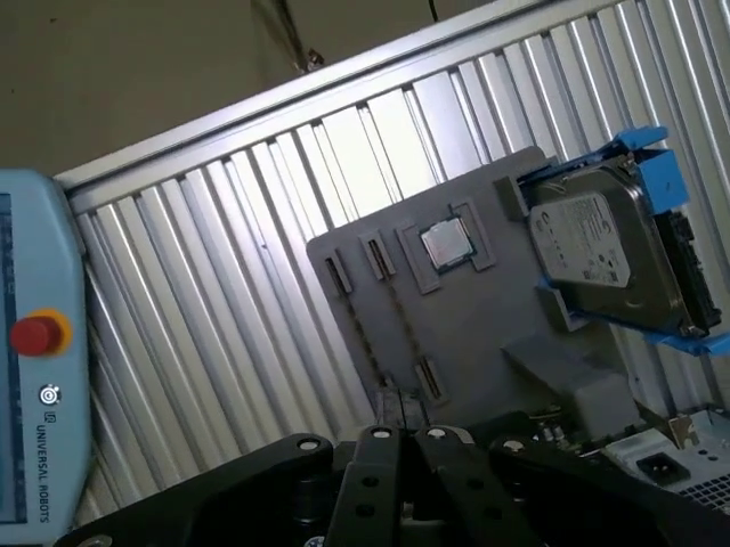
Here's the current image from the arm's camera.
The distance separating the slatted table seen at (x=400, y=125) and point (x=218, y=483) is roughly 324 mm.
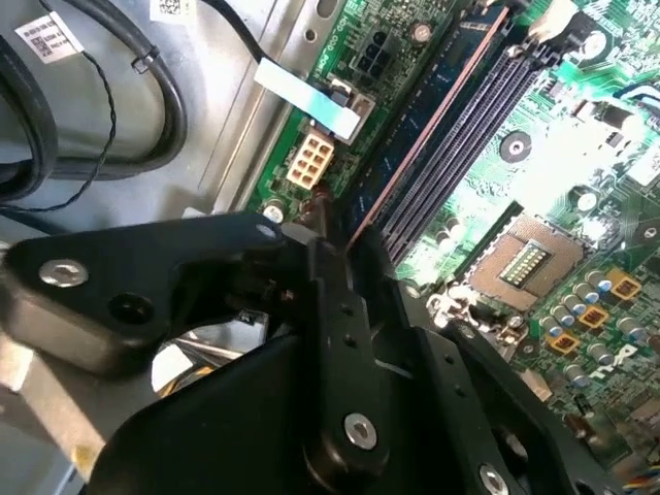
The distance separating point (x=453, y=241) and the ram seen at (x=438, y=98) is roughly 72 mm.
